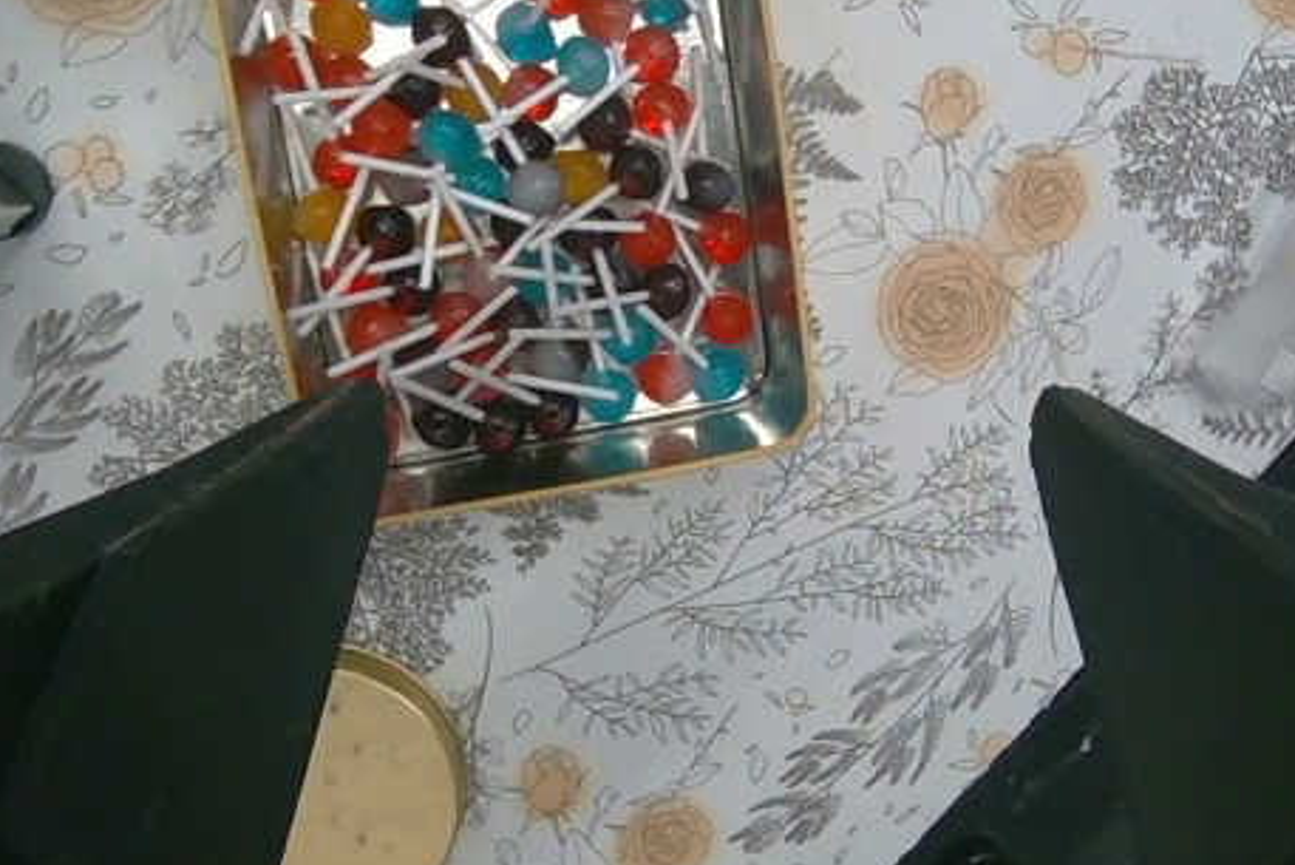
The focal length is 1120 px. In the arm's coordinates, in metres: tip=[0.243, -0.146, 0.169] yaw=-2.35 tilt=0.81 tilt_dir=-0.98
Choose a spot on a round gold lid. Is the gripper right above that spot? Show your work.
Round gold lid: at (383, 795)
Where the gripper would land: (609, 301)
Error right in the image ≈ -0.060 m
Error up in the image ≈ -0.133 m
Image right, in the arm's axes = (cos(yaw), sin(yaw)) = (cos(-2.35), sin(-2.35)) = (-0.703, -0.711)
Image up, in the arm's axes = (-sin(yaw), cos(yaw)) = (0.711, -0.703)
Move = error right × image right + error up × image up = -0.060 × (-0.703, -0.711) + (-0.133) × (0.711, -0.703) = (-0.052, 0.136) m
Goal = tip + move = (0.243, -0.146) + (-0.052, 0.136) = (0.191, -0.010) m
Length of the move = √((-0.052)² + 0.136²) = 0.146 m
Lined up (within 0.02 m)? 0.146 ≥ 0.02, so no
